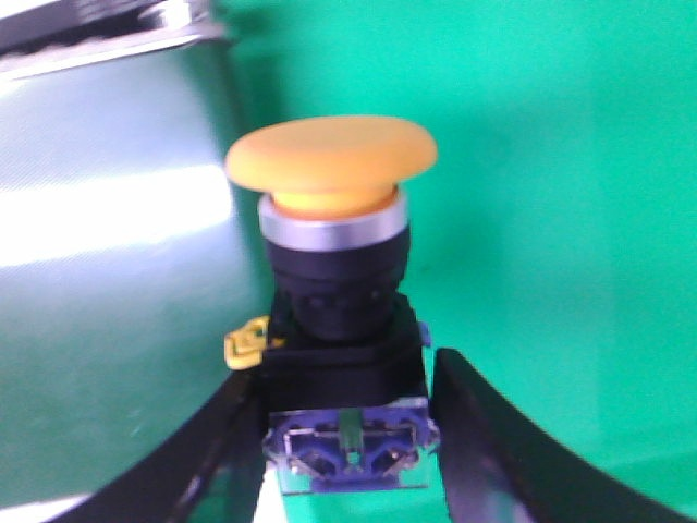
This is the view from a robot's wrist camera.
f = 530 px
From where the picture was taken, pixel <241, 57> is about 238 mm away.
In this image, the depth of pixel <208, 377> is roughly 191 mm.
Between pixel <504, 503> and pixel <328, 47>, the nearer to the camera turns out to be pixel <504, 503>.
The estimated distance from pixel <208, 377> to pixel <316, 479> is 93 mm.
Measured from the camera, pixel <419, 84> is 244 mm away.
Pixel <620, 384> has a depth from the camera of 272 mm.
